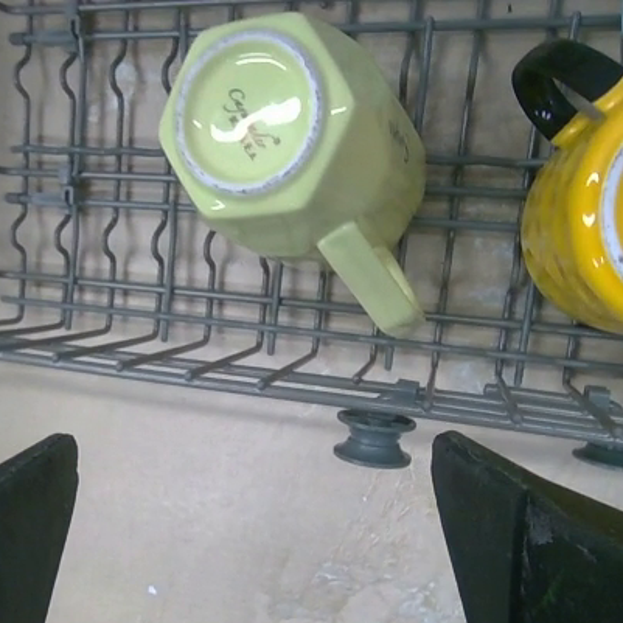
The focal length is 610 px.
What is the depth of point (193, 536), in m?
0.353
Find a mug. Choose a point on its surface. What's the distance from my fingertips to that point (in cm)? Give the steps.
Where the fingertips would meet: at (252, 445), depth ≈ 15.0 cm
Mug: at (289, 143), depth ≈ 17.6 cm
Forward = object depth − fingertip depth = 17.6 − 15.0 = 2.6 cm
Right of the fingertips ≈ 1.1 cm
Down from the fingertips ≈ -8.5 cm
Total distance = √(forward² + right² + down²) = √(2.6² + 1.1² + (-8.5)²) = 9.0 cm
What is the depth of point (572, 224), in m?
0.183
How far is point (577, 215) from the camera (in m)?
0.181
